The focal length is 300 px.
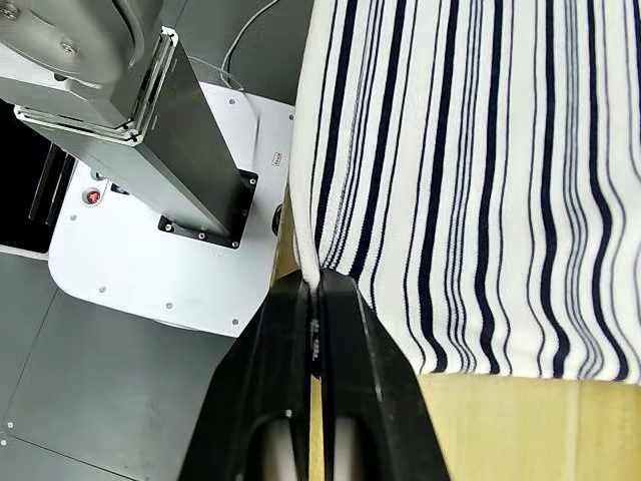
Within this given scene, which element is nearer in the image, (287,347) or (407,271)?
(287,347)

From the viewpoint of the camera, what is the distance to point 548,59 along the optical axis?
0.150m

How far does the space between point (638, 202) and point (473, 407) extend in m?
0.125

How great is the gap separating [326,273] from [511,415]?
14.2 centimetres

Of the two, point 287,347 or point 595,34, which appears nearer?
point 287,347

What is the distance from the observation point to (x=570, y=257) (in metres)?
0.148

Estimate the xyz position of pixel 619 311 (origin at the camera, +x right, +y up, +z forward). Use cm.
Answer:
(14.0, -2.5, 14.0)

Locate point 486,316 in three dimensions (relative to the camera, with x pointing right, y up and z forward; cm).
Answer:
(8.0, -2.8, 14.5)

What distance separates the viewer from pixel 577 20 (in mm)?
148

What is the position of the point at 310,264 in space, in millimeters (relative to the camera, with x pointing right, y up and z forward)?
(-2, -2, 87)

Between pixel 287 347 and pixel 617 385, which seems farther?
pixel 617 385

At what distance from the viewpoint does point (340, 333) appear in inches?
2.55

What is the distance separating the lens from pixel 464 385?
151 millimetres

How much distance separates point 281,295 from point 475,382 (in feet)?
0.420

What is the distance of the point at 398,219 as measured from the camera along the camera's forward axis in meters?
0.131

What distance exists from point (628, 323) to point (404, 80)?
0.150 m

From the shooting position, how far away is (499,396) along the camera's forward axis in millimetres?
154

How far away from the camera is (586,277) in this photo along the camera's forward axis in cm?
14.7

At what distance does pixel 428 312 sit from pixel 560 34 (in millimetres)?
155

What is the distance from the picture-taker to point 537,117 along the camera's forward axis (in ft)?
0.484
